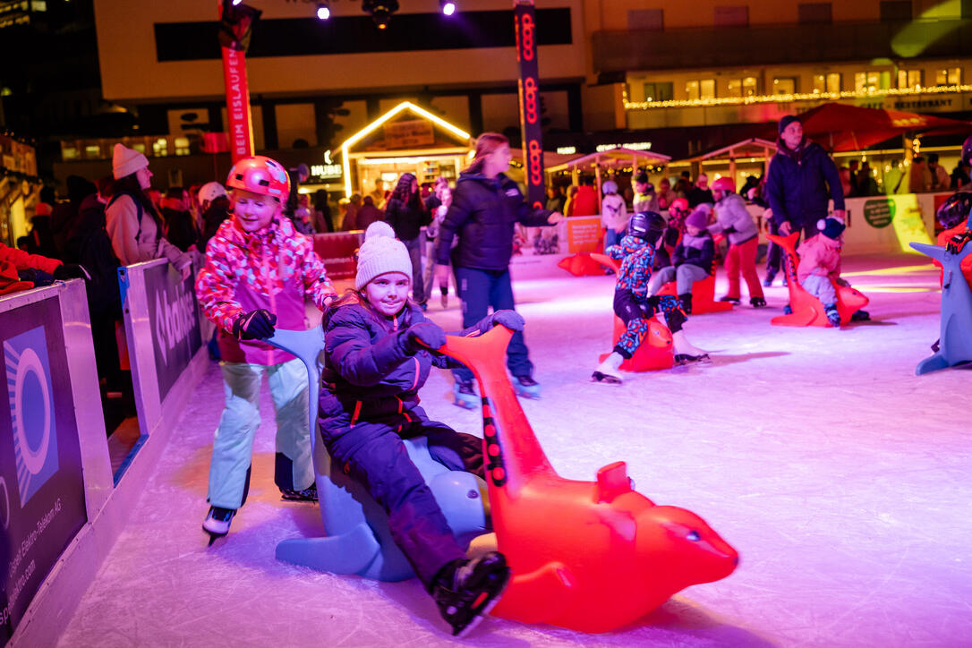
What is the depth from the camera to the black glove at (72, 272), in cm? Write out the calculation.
Edge pixels: (53, 274), (91, 277)
True size across the line of sight ≈ 17.5 cm
Size in the image = √((91 − 53)² + (277 − 274)²) = 38 px
Focal length ≈ 870 px
Distance from the camera = focal length × true size ÷ size in the image = 870 × 17.5 ÷ 38 = 400.7 cm
